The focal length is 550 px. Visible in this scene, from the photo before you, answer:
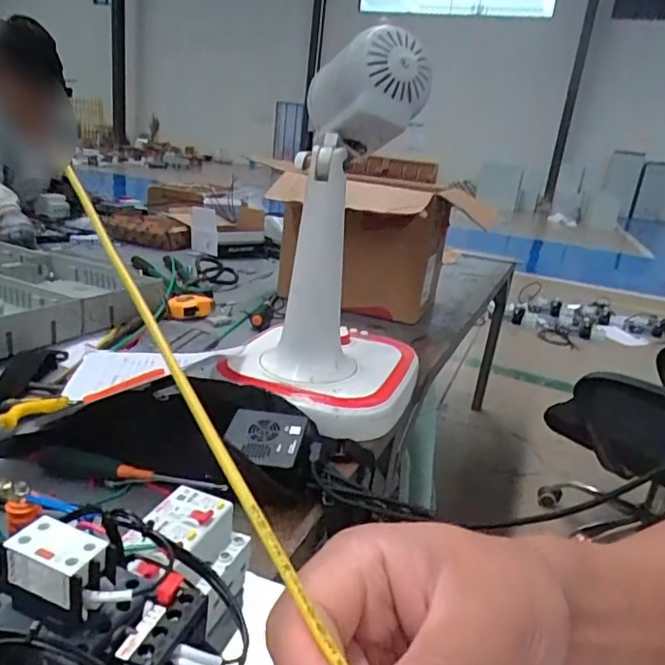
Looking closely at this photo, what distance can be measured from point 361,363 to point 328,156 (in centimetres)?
27.6

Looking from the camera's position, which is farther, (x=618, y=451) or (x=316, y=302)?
(x=618, y=451)

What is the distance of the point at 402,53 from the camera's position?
59.5 centimetres

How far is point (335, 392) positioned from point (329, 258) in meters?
0.16

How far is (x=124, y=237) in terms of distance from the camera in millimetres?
1611

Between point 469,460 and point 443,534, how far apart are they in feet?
5.79

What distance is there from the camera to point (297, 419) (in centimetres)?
54.7

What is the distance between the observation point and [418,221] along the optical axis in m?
1.09

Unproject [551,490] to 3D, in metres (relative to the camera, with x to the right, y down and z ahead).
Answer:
(0.642, 0.463, 1.616)

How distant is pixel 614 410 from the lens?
123.8 cm

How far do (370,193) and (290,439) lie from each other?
614mm

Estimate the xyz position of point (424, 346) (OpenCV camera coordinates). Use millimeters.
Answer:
(168, 26, 1006)

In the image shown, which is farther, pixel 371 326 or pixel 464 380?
pixel 464 380

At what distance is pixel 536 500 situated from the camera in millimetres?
1601

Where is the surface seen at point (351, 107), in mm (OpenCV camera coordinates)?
(21, -249, 611)

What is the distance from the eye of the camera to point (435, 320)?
1.16m

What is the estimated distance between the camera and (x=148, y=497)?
20.48 inches

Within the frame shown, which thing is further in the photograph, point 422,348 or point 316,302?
point 422,348

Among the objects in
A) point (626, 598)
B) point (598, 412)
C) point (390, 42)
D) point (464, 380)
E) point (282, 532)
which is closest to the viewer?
point (626, 598)

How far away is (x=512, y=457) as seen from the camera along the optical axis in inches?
75.11

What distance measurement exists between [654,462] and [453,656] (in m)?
1.25

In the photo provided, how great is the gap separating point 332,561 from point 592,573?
14.9cm

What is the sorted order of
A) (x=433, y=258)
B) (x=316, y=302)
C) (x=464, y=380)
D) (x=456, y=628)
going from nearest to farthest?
(x=456, y=628) < (x=316, y=302) < (x=433, y=258) < (x=464, y=380)
